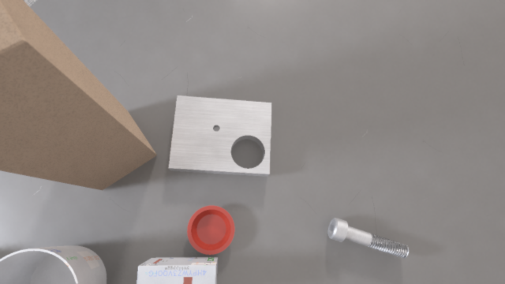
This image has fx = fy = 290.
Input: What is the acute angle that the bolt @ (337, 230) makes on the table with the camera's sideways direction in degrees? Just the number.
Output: 18
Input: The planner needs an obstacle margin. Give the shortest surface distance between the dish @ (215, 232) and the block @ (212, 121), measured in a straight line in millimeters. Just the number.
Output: 38
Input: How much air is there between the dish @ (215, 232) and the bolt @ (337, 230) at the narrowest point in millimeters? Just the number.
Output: 110
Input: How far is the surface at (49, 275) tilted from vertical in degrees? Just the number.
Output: 90
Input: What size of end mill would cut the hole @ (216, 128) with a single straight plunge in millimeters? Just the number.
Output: 8
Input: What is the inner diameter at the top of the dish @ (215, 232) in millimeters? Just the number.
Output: 44
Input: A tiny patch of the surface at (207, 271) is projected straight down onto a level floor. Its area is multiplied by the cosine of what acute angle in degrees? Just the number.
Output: 0
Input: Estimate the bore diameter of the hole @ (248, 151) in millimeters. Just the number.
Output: 40
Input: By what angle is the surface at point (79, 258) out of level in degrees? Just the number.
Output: 87
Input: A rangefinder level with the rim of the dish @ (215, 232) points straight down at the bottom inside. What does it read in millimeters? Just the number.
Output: 10
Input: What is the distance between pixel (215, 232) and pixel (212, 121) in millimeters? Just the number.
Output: 129
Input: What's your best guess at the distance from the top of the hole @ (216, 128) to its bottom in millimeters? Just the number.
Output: 8
